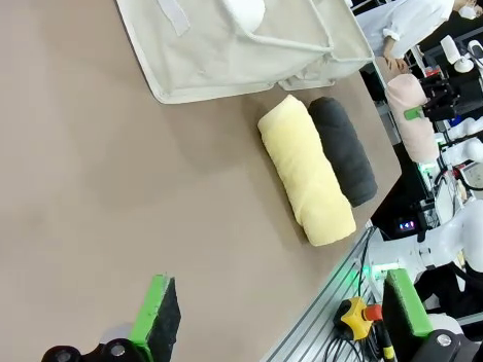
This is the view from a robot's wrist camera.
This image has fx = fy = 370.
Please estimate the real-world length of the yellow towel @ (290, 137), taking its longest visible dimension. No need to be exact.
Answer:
21 cm
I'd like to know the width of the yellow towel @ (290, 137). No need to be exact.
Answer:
7 cm
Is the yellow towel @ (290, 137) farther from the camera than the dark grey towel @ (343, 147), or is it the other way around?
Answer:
The dark grey towel
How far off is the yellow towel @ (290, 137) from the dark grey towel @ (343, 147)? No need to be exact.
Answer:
17 cm
